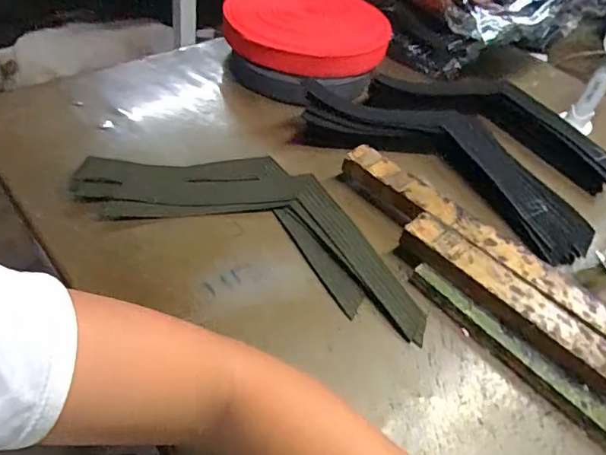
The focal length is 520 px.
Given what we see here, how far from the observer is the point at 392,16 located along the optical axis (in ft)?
2.866

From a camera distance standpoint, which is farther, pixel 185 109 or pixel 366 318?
pixel 185 109

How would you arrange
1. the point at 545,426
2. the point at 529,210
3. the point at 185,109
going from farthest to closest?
the point at 185,109 > the point at 529,210 > the point at 545,426

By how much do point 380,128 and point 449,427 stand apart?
378mm

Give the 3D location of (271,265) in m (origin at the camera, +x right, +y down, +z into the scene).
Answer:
(-0.031, 0.038, 0.512)

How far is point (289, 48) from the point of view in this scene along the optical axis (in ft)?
2.284

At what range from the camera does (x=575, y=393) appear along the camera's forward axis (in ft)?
1.472

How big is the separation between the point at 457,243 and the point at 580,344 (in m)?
0.133

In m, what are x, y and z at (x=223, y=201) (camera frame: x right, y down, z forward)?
(-0.088, -0.029, 0.571)

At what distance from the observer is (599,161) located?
0.672 meters

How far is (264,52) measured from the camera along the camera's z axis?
72.8cm

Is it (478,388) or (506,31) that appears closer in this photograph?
(478,388)

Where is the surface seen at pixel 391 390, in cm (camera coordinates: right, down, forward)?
(7.3, 13.6, 43.9)

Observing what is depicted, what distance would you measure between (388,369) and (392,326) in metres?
0.048

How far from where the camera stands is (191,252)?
52.3cm

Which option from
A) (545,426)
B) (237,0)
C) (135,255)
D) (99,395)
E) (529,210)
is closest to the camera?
(99,395)

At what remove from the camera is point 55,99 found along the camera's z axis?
667 mm

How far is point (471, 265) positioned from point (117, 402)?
35.2 centimetres

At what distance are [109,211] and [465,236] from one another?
36.3cm

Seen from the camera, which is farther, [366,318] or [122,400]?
[366,318]

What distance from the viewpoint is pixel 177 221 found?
546 millimetres

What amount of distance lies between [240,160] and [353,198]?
5.51 inches

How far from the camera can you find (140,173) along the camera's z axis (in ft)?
1.881
